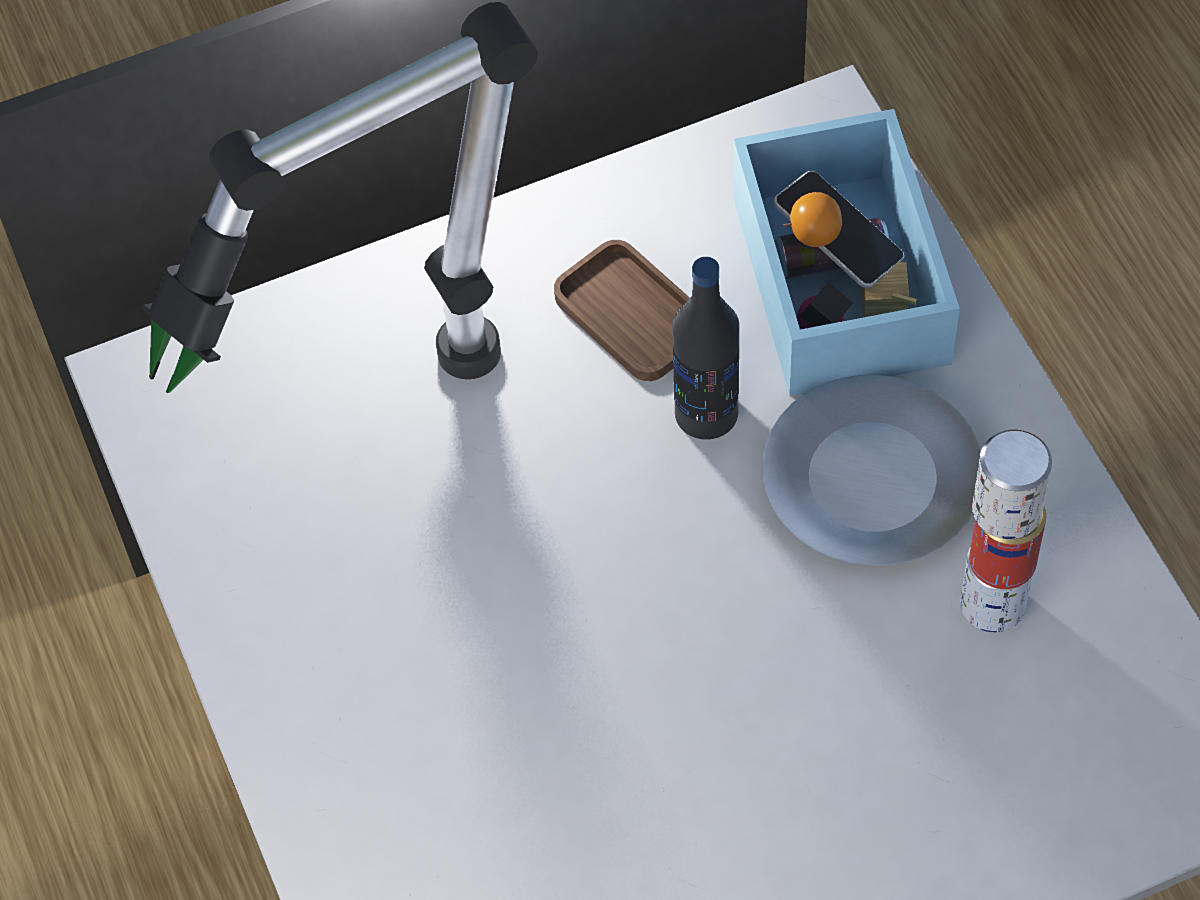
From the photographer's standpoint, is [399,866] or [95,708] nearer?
[399,866]

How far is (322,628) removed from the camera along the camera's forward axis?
10.315 feet

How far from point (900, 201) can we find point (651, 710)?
2.377 ft

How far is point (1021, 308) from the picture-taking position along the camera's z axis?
169.79 inches

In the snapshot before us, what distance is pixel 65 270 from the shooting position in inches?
136.51

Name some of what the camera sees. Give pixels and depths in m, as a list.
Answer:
- phone (854, 237): 3.314 m
- plate (872, 470): 3.221 m

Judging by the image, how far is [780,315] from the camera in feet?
10.599

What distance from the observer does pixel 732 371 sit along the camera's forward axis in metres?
3.154

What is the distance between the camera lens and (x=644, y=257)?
3.370m

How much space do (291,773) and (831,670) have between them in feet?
2.014

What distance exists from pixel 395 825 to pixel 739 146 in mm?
926

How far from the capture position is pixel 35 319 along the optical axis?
436.9cm

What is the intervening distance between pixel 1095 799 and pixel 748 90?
120.6 centimetres

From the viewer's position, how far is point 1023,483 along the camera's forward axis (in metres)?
2.829

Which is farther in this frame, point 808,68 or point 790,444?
point 808,68

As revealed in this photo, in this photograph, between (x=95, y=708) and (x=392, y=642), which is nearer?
(x=392, y=642)

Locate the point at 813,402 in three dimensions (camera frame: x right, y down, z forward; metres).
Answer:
(0.253, -0.056, 3.256)

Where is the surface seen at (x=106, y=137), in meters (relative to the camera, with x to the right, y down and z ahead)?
(-0.591, -0.374, 3.297)
